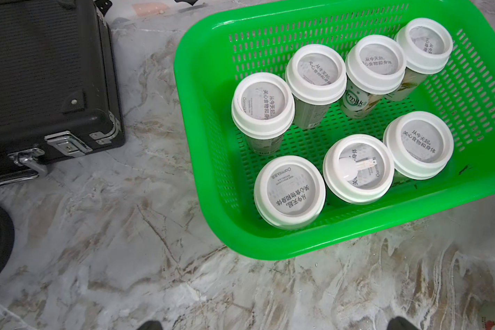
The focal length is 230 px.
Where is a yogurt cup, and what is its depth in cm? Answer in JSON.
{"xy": [263, 103], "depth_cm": 25.1}
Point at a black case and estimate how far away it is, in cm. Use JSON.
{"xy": [33, 110], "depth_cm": 25.9}
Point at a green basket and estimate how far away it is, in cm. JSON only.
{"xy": [242, 42], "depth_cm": 28.2}
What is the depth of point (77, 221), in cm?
28.6
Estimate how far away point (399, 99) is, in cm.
34.8
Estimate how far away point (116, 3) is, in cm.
37.5
